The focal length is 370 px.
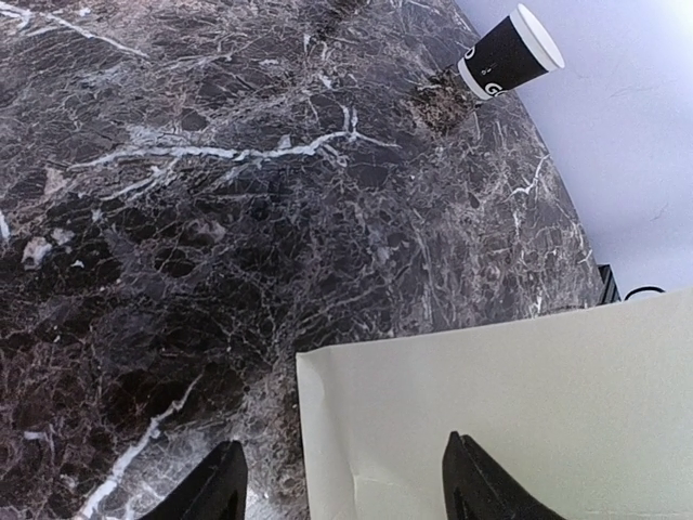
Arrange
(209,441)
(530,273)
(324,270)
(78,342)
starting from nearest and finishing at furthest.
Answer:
(78,342) < (209,441) < (324,270) < (530,273)

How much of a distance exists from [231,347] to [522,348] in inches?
5.24

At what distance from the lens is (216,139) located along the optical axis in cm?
19.7

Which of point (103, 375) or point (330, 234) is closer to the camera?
point (103, 375)

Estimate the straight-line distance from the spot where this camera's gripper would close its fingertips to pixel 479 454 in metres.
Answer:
0.036

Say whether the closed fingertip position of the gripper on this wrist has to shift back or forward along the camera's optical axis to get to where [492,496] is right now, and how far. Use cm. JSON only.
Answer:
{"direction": "back", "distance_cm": 3.3}

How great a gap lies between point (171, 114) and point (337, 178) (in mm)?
112

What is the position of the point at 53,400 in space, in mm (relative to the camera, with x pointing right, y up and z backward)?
(-123, -60, -121)

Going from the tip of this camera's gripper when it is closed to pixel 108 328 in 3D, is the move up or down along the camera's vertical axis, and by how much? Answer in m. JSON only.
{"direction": "up", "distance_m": 0.024}

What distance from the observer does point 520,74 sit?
13.65 inches

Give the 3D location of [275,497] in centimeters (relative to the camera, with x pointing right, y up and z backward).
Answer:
(-3.2, -12.2, -16.3)

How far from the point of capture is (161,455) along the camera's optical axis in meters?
0.141

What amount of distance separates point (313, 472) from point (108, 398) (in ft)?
0.361

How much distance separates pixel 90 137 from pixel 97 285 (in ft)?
0.258

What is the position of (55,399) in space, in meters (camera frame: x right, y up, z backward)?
(-0.122, -0.060, -0.122)

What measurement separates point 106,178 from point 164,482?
0.488ft

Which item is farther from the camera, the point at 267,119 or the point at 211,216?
the point at 267,119

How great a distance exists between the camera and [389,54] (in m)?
0.316

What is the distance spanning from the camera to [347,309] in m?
0.218

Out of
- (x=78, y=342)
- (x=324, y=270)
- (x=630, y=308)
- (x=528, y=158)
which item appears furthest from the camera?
(x=528, y=158)

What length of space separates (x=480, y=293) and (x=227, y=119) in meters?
0.234

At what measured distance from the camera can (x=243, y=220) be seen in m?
0.195

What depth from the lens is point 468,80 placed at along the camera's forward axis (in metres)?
0.386

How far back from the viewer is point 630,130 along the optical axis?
0.441 m

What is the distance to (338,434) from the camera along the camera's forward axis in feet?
0.575

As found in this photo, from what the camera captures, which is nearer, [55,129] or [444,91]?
[55,129]

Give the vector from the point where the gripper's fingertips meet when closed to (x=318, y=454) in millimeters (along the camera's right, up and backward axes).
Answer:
(-12, -47, -85)
